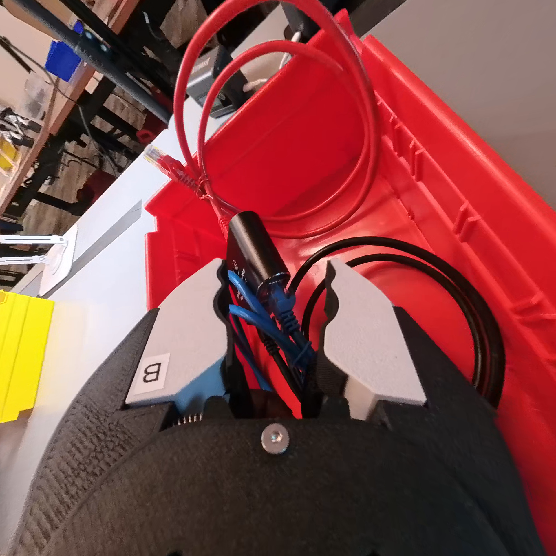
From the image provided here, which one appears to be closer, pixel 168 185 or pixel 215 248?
pixel 168 185

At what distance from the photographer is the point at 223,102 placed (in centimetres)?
35.1

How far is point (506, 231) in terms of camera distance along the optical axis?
0.302 ft

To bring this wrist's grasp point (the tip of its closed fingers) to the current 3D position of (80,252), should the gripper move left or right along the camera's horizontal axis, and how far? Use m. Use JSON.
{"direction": "left", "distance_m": 0.518}

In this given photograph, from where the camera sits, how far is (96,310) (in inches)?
19.02

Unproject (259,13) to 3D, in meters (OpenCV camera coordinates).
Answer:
(-0.119, -1.667, 1.469)

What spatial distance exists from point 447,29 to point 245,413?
0.361 m

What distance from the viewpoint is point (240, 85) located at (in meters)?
0.337

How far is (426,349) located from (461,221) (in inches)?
3.20

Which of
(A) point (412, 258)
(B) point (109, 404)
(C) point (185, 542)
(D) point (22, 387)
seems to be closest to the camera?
(C) point (185, 542)

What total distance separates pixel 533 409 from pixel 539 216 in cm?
11.9

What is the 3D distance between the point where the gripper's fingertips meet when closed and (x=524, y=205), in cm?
10.7

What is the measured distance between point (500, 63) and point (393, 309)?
0.239 metres

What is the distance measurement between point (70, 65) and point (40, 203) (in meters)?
4.549

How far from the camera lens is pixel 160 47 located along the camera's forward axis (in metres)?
1.189

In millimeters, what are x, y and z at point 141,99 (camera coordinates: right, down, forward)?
(-262, -342, 447)

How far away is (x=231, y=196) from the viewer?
0.760 ft

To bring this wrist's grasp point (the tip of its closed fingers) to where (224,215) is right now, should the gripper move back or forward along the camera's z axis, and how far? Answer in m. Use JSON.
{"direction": "forward", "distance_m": 0.054}

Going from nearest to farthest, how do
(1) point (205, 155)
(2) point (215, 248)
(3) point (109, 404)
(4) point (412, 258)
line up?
1. (3) point (109, 404)
2. (4) point (412, 258)
3. (1) point (205, 155)
4. (2) point (215, 248)

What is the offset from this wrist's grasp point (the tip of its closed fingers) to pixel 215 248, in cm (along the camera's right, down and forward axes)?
(-7.2, -2.4, 12.4)

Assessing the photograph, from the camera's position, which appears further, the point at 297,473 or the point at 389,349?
the point at 389,349

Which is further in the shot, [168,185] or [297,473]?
[168,185]

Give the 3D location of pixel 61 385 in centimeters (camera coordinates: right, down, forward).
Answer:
(-45.8, 22.6, 49.3)

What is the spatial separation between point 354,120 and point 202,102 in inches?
10.83

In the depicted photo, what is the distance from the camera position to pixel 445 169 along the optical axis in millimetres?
114

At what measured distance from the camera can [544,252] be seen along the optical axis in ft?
0.261

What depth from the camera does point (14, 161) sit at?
5.716ft
